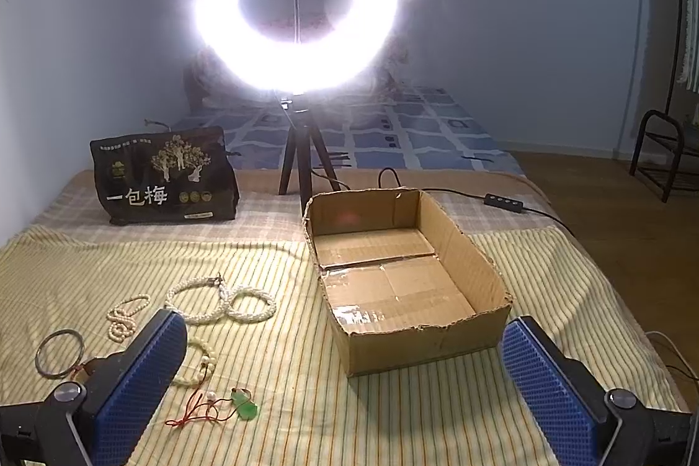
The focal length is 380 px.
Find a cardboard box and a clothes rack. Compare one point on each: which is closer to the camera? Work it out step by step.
Cardboard box: pixel (412, 292), depth ≈ 43.1 cm
Clothes rack: pixel (660, 183), depth ≈ 150.1 cm
Comparison: 43.1 < 150.1
Closer: cardboard box
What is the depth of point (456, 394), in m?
0.30
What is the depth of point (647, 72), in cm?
159.0
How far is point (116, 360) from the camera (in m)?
0.08
